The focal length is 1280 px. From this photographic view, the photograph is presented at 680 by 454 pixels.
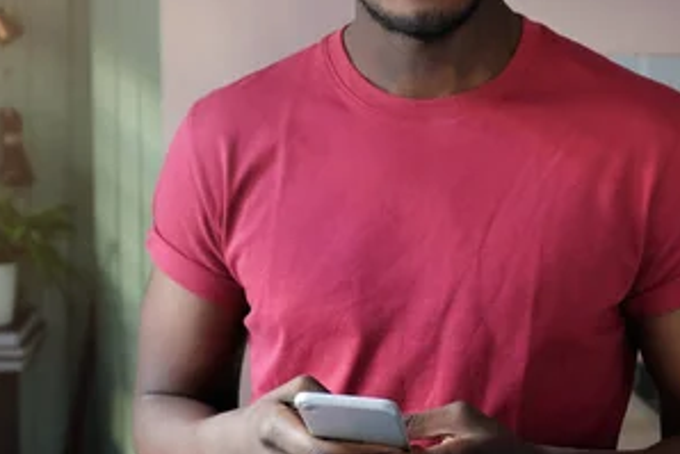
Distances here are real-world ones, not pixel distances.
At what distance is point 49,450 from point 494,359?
264 cm

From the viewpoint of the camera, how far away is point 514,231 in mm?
1034

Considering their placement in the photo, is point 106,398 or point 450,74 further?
point 106,398

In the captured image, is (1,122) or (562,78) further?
(1,122)

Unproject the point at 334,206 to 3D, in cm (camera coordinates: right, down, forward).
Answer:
(0, -2, 107)

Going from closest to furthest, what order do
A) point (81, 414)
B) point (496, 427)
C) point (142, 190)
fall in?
point (496, 427) < point (142, 190) < point (81, 414)

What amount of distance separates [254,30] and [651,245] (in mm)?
1407

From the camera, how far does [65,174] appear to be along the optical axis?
11.1 feet

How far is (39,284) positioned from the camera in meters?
3.34

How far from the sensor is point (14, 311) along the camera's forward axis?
3.03 m

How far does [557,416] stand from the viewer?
3.45 feet

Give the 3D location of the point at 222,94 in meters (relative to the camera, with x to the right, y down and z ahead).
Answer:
(-0.11, -0.12, 1.16)

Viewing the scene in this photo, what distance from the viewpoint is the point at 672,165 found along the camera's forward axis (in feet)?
3.41

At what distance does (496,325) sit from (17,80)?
8.37 ft

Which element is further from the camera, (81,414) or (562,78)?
(81,414)

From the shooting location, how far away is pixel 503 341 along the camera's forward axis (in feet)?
3.38

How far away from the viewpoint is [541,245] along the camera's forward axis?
1030 mm

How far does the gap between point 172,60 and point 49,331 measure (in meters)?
1.27

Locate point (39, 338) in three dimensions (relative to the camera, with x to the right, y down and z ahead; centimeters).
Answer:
(-70, 26, 309)

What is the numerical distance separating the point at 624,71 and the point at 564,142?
96 mm

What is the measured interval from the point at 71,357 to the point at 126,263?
882mm

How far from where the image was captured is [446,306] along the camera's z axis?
3.40ft

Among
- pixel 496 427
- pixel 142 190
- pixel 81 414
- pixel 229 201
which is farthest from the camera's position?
pixel 81 414
